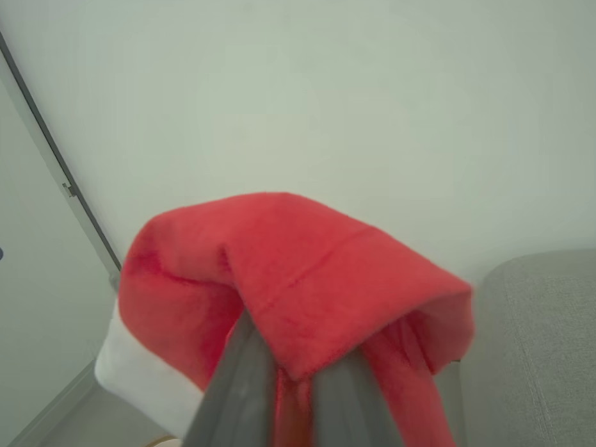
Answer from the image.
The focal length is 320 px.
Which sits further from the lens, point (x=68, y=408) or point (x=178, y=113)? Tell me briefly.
Point (x=68, y=408) is more distant.

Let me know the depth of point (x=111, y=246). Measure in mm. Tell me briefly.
About 902 millimetres from the camera.

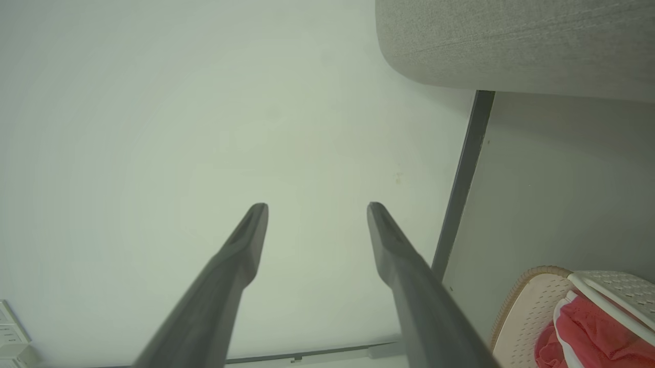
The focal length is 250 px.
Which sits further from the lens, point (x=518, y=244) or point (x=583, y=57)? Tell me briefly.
Point (x=518, y=244) is more distant.

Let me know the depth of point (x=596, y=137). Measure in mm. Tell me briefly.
About 383 millimetres from the camera.

